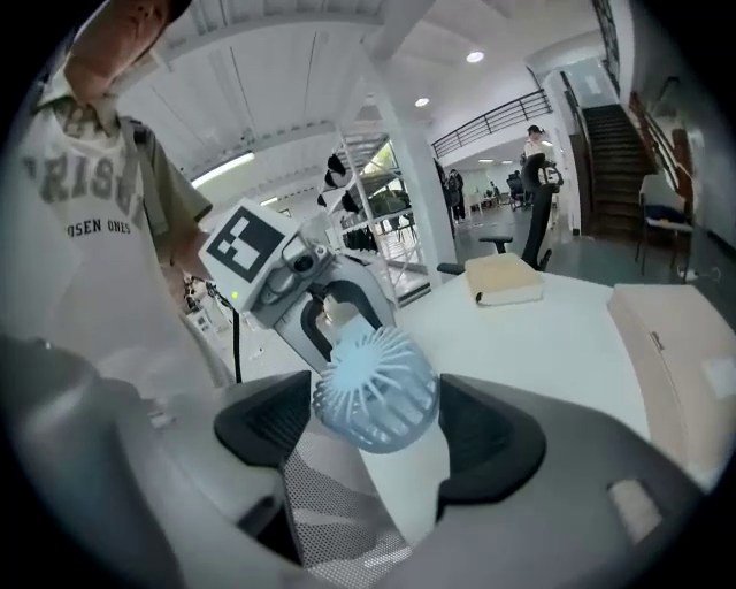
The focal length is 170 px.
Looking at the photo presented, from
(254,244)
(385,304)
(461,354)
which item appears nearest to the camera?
(254,244)

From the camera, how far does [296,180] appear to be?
373.5 centimetres

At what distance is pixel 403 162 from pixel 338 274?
5.402 ft

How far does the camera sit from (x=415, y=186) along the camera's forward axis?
136.8 centimetres

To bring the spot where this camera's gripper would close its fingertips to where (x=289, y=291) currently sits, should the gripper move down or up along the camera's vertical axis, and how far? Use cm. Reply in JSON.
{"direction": "up", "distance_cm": 5.0}

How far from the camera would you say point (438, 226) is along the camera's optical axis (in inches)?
58.34

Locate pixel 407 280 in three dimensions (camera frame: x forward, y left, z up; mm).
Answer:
(2208, -447, 114)

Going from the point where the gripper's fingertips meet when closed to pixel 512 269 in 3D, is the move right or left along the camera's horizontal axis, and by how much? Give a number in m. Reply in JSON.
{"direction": "right", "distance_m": 0.361}

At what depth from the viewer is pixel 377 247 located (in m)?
1.59

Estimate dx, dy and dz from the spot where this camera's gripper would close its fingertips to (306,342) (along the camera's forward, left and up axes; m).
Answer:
(0.049, 0.057, 0.002)

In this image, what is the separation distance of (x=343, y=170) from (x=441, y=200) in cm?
99.8

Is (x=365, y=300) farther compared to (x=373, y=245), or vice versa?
(x=373, y=245)

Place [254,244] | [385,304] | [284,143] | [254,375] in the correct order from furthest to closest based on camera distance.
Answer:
[284,143]
[254,375]
[385,304]
[254,244]

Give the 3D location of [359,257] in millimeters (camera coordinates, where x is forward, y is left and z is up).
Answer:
(2145, 173, 401)

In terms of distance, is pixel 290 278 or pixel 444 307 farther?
pixel 444 307

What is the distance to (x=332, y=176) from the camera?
1.87 meters

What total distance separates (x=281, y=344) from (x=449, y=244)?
218.8 cm

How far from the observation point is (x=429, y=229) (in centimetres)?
147.5

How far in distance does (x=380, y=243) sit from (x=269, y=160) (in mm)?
3086

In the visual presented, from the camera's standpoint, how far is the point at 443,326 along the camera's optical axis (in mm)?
356

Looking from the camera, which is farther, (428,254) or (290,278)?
(428,254)

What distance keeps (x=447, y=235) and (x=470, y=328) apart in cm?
145.4

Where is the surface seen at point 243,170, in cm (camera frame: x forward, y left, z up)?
(247.4, 250.2, 227.6)

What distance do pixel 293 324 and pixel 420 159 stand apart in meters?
1.67

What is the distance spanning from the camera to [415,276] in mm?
2199

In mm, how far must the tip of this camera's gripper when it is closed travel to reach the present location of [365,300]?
79

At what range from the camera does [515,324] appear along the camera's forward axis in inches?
10.89
